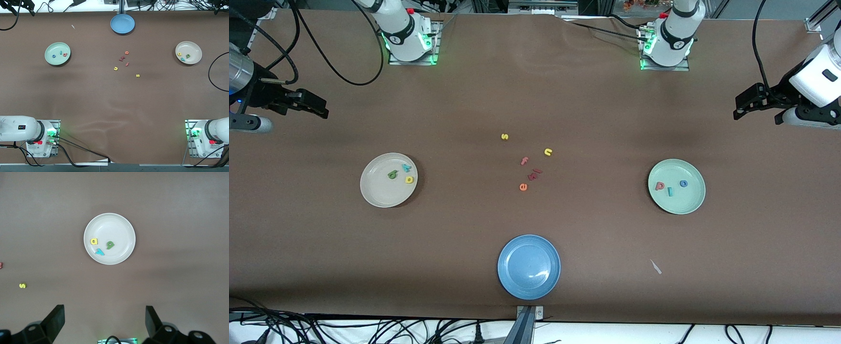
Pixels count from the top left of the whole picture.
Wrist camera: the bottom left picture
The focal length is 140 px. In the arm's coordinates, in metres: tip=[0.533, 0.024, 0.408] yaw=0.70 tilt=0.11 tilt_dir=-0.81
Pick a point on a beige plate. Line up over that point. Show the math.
Beige plate: pixel (114, 225)
Spot straight below the gripper: (110, 251)
Error right in the picture ~ 0.017 m
Error up in the picture ~ 0.099 m
Picture right, in the arm's axes = (cos(yaw), sin(yaw)) = (cos(0.70), sin(0.70)) = (0.765, 0.644)
Picture up, in the arm's axes = (-sin(yaw), cos(yaw)) = (-0.644, 0.765)
Move = error right * picture right + error up * picture up = 0.017 * (0.765, 0.644) + 0.099 * (-0.644, 0.765) = (-0.051, 0.087) m
Target = tip + move = (0.533, 0.024) + (-0.051, 0.087) = (0.482, 0.111) m
Distance to move = sqrt((-0.051)**2 + 0.087**2) = 0.101 m
Lined up before moving (within 0.02 m)? 0.101 >= 0.02, so no
